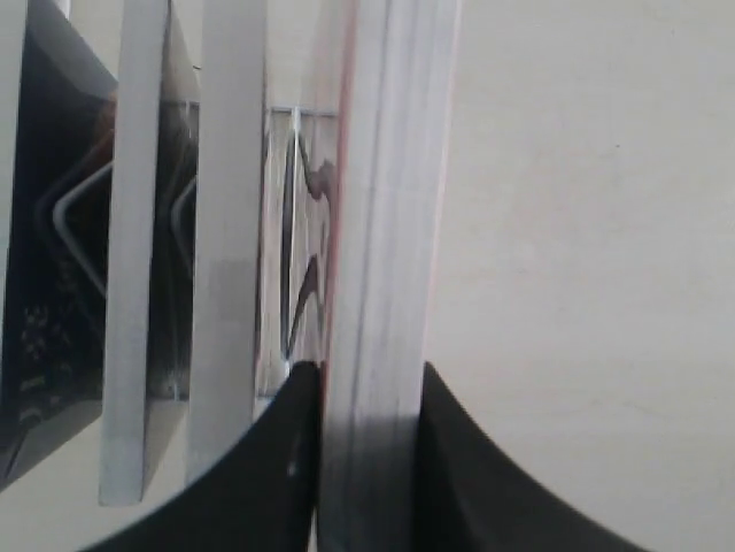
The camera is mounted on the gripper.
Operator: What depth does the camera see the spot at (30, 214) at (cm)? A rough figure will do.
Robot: 17
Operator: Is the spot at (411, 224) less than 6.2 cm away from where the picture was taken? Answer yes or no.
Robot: No.
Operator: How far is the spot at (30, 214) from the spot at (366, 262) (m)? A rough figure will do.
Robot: 0.13
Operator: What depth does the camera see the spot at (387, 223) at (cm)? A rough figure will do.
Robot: 9
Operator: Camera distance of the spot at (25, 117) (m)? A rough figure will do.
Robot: 0.16
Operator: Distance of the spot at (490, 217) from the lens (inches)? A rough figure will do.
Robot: 15
